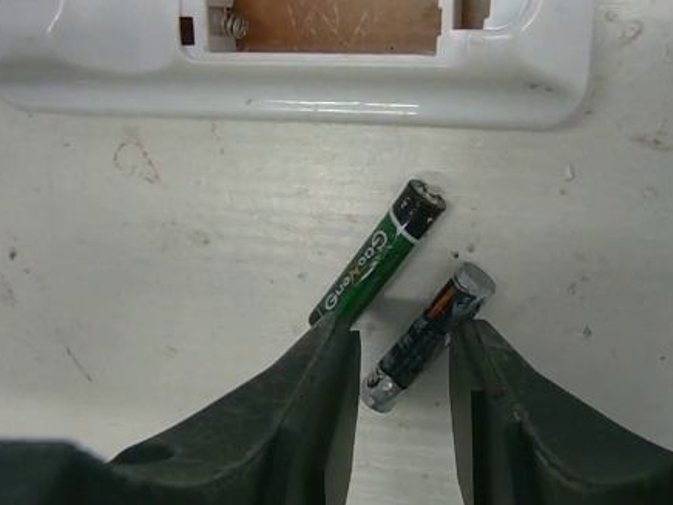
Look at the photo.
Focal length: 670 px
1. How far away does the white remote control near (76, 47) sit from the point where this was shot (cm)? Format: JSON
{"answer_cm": 14.2}
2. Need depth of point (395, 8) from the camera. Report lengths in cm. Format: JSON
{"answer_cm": 13.2}
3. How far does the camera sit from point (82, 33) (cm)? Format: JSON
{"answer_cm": 14.1}
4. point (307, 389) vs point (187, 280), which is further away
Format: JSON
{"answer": "point (187, 280)"}
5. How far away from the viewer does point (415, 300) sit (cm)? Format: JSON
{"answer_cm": 15.9}
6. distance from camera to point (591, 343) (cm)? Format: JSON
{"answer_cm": 14.9}
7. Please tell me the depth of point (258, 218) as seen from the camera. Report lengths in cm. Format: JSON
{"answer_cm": 16.6}
